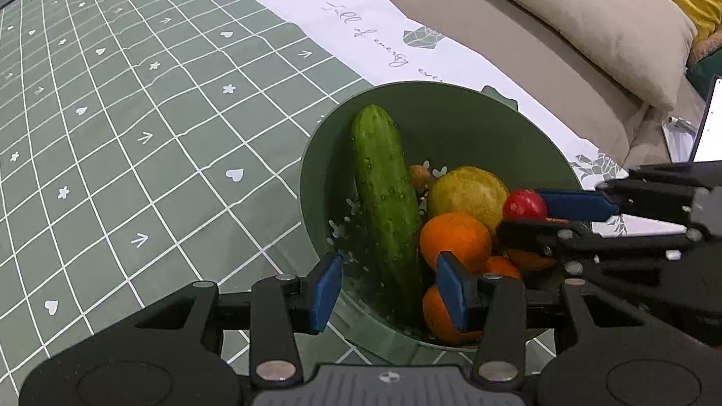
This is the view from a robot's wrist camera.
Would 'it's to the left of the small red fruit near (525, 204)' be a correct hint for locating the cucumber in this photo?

yes

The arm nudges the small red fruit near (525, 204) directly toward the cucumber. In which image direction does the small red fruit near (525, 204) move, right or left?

left

